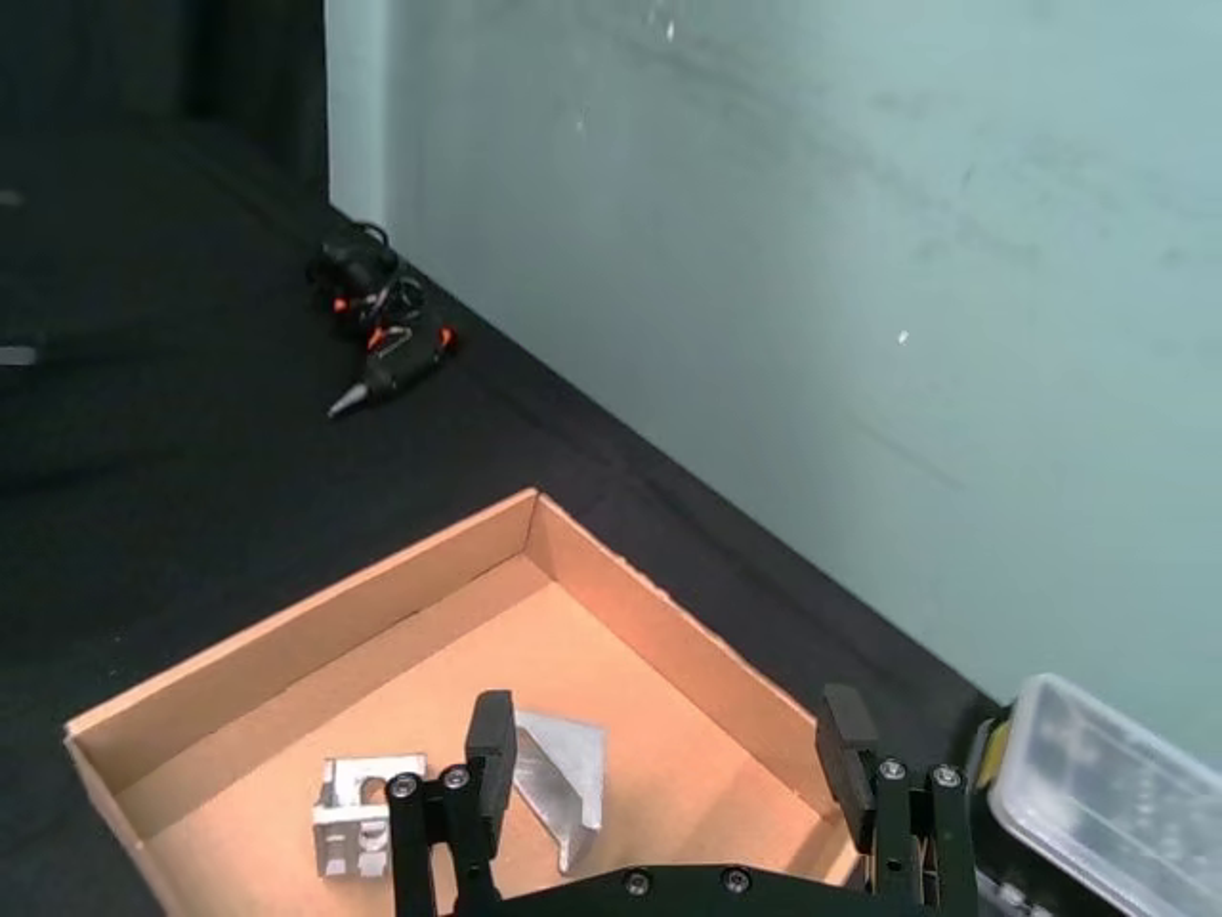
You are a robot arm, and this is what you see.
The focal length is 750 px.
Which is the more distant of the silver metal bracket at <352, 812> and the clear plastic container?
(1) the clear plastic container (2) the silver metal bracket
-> 1
